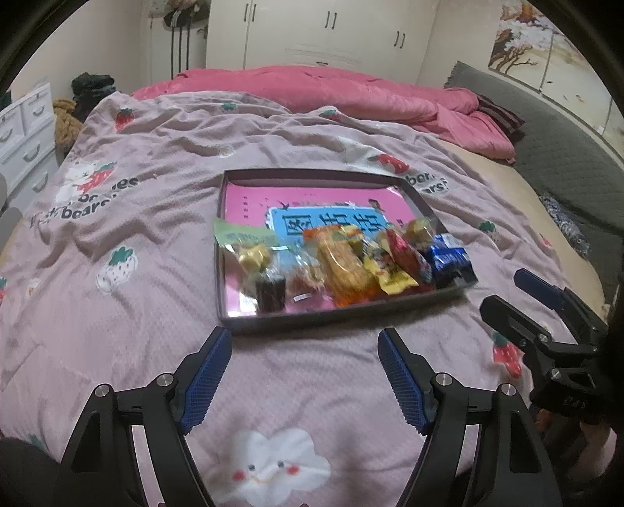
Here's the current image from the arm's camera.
From the look of it, point (278, 259) is 22.5 centimetres from the camera.
A straight line from point (278, 259) to point (210, 411) would be 14.7 centimetres long.
Point (428, 84) sits 192.9 centimetres from the camera.
The distance from point (310, 463) to point (428, 84) is 322.4 centimetres.
Taking depth into account, point (469, 395) and point (274, 438) are 14.6 centimetres apart.
Seen from the camera, point (310, 463) lies at a depth of 14.2 centimetres.
